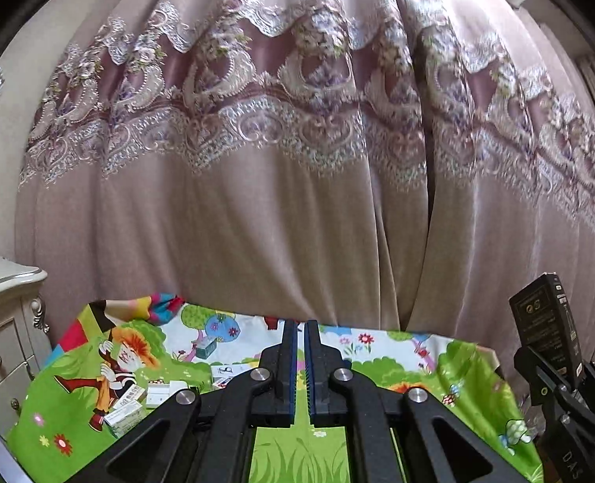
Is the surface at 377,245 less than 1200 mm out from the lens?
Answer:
yes
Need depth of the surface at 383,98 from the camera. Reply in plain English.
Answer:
The surface at 383,98 has a depth from the camera of 52.4 cm.
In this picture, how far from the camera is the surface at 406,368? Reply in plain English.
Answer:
The surface at 406,368 lies at roughly 48.7 cm from the camera.
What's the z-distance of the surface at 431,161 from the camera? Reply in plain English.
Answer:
The camera sees the surface at 431,161 at a depth of 50.6 cm.
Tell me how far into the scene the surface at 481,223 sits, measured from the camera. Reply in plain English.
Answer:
Looking through the camera, the surface at 481,223 is about 51.5 cm away.
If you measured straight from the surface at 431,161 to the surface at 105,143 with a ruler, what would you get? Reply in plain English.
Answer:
The 3D distance between the surface at 431,161 and the surface at 105,143 comes to 83.6 cm.
